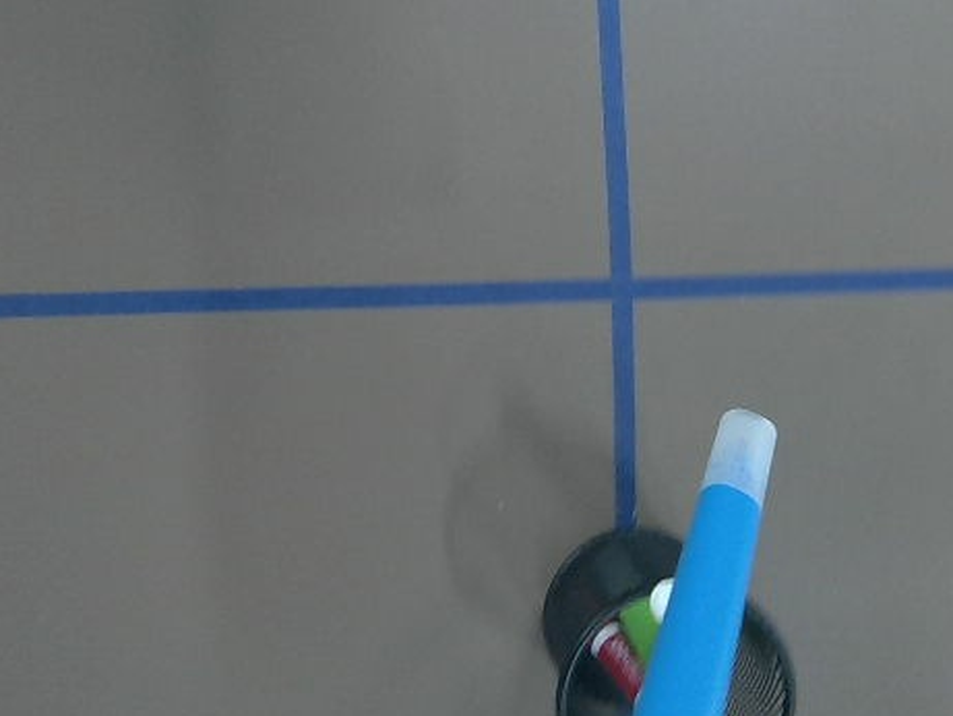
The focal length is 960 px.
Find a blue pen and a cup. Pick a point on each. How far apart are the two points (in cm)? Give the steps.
Blue pen: at (699, 644), depth ≈ 18.3 cm
Cup: at (753, 694), depth ≈ 37.8 cm
Offset across the image ≈ 9.8 cm
Depth offset = 37.8 - 18.3 = 19.5 cm
Straight-line distance = √(offset across the image² + depth offset²) = √(9.8² + 19.5²) = 21.8 cm
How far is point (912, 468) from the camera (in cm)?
46.3
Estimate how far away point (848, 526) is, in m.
0.460
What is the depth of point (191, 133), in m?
0.425
